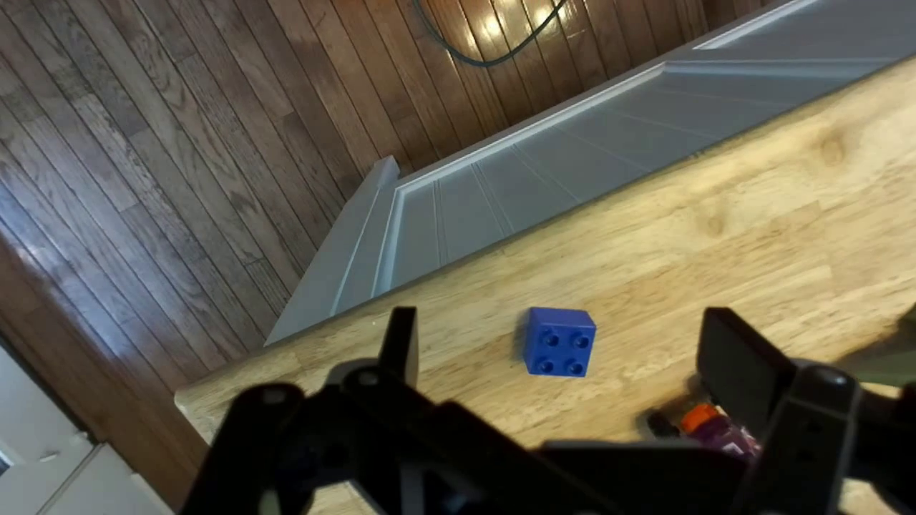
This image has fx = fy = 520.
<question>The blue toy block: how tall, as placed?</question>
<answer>0.025 meters</answer>
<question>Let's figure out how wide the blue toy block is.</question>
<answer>0.034 meters</answer>
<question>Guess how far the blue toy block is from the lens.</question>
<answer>0.269 meters</answer>
